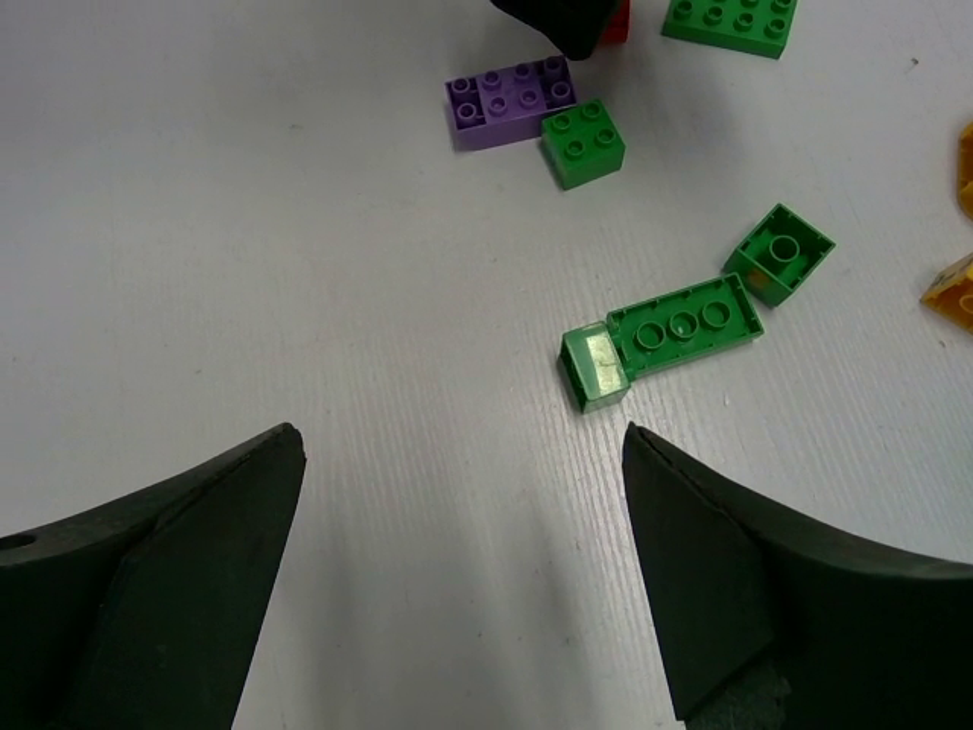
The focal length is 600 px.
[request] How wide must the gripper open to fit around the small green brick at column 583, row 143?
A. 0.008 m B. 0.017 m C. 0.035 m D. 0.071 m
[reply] C
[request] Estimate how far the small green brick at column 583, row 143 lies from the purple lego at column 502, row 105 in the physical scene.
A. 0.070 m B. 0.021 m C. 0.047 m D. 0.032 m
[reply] C
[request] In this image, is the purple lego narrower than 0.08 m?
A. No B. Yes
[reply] B
